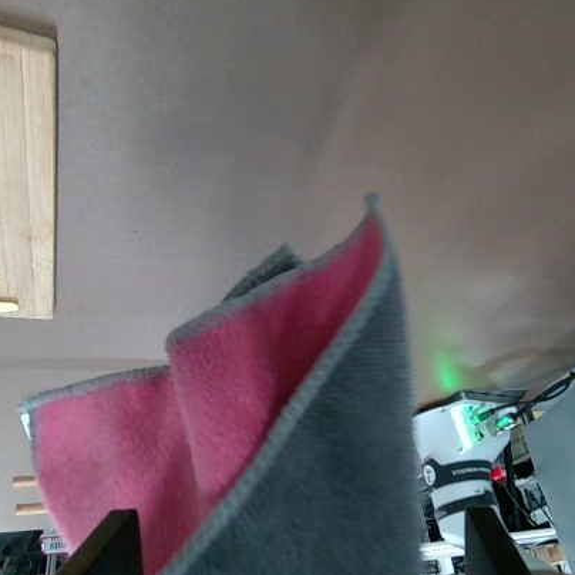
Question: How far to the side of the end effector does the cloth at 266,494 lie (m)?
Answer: Left 0.012 m.

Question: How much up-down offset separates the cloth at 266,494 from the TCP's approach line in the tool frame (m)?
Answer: Up 0.004 m.

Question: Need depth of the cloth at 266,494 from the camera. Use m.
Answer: Roughly 0.167 m.

